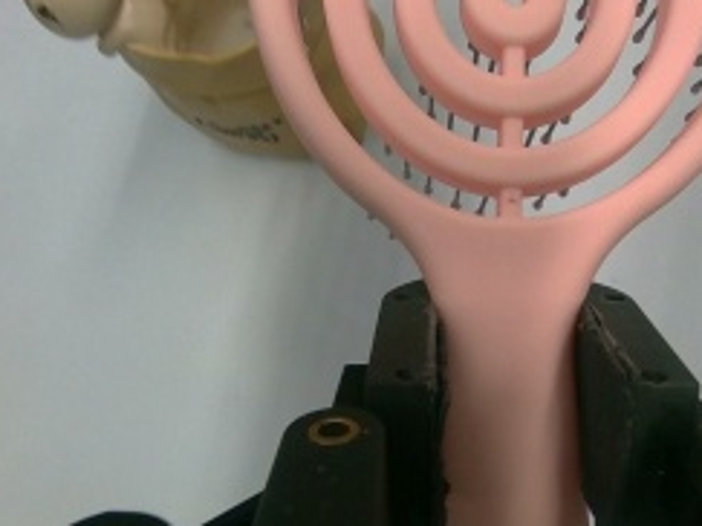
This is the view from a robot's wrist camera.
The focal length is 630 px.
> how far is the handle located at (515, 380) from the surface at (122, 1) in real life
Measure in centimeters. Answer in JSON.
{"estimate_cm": 17.5}
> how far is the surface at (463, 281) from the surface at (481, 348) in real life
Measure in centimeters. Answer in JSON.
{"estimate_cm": 0.9}
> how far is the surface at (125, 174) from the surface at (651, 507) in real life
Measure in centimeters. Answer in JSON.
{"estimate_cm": 27.5}
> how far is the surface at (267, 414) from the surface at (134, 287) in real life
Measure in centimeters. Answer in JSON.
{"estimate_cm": 8.3}
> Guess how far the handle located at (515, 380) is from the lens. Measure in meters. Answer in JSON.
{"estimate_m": 0.075}
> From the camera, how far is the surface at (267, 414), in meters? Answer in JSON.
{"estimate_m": 0.245}
